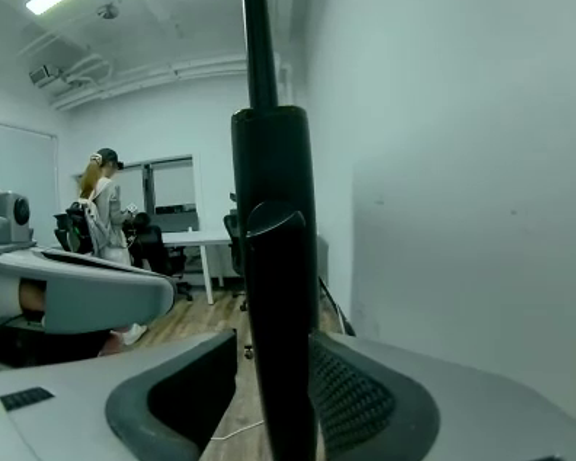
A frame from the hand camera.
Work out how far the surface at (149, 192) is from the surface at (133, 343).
2.01 meters
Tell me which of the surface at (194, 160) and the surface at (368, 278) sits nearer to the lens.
The surface at (368, 278)
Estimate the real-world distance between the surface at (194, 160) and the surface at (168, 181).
0.50 meters
